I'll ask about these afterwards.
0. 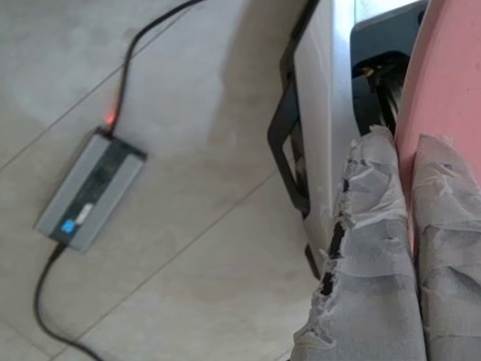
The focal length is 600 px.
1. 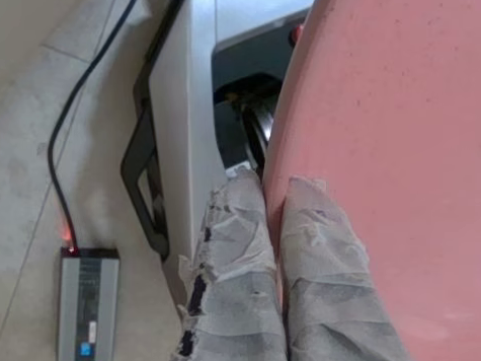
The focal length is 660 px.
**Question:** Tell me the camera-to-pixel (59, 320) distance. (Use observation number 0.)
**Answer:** 48.8 in

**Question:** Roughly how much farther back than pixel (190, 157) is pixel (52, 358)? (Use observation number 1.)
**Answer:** 10.8 in

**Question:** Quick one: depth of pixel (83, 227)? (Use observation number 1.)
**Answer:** 44.7 in

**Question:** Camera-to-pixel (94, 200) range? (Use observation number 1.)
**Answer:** 44.4 in

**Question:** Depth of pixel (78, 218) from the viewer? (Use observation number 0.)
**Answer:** 44.2 in

